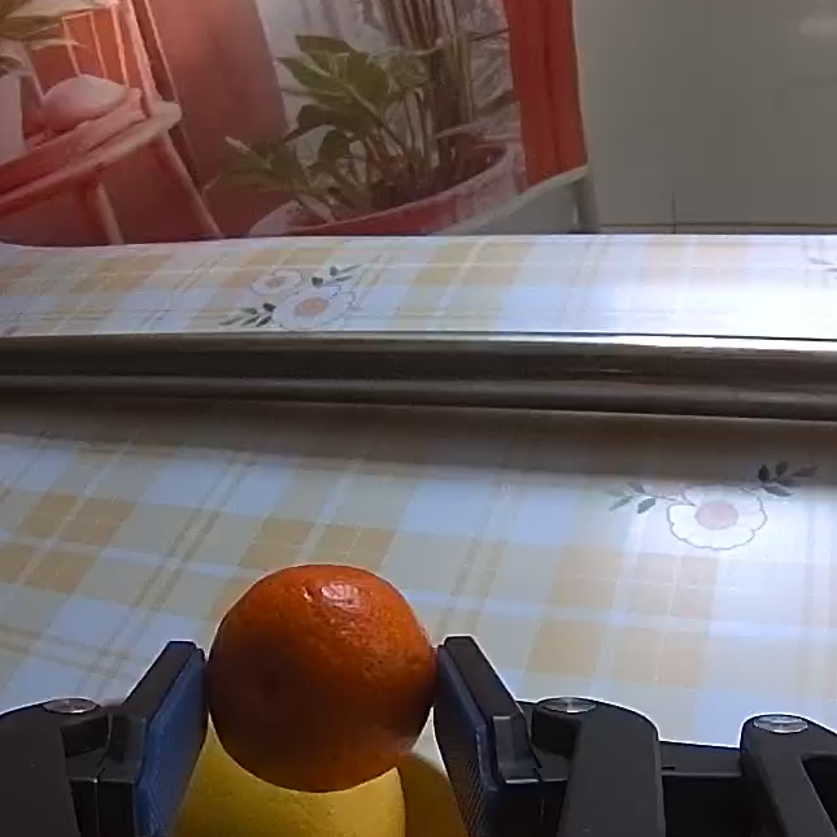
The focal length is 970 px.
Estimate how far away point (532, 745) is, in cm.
10.4
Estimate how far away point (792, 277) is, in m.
0.38
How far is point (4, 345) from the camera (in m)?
0.44
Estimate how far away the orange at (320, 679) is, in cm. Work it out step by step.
True size: about 3.4 cm
Edges: (320, 565), (320, 792)
Size in pixels = 792 - 565 = 227 px
Distance from the camera = focal length * true size / size in pixels = 970 * 3.4 / 227 = 14.5 cm
